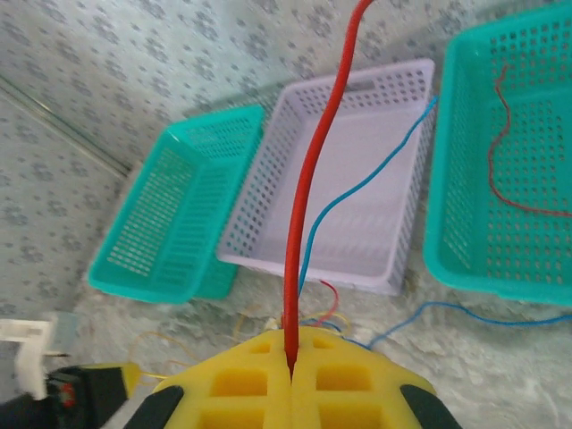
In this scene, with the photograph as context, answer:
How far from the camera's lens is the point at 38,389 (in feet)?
1.032

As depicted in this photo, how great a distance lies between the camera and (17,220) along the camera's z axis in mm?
736

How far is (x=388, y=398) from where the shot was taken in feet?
0.194

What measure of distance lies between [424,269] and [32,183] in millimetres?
821

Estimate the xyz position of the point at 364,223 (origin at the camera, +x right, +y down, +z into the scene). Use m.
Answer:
(0.110, 0.013, 0.498)

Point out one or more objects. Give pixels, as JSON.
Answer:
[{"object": "blue wire", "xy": [332, 203]}, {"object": "separate red strand", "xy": [491, 170]}, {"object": "red wire", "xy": [302, 197]}]

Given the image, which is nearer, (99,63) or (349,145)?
(349,145)

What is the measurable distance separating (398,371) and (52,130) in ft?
3.174

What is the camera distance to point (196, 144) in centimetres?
72.0

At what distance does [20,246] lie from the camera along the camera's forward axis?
73.6 centimetres

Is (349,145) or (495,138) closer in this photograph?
(495,138)

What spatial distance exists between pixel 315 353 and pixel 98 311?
744 mm

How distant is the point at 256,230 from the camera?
0.561m

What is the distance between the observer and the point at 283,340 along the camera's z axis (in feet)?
0.272

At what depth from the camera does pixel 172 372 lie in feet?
1.749

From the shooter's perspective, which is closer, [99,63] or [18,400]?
[18,400]

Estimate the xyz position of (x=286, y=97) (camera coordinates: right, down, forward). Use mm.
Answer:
(-1, -207, 615)

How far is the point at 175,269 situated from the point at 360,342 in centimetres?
37.0
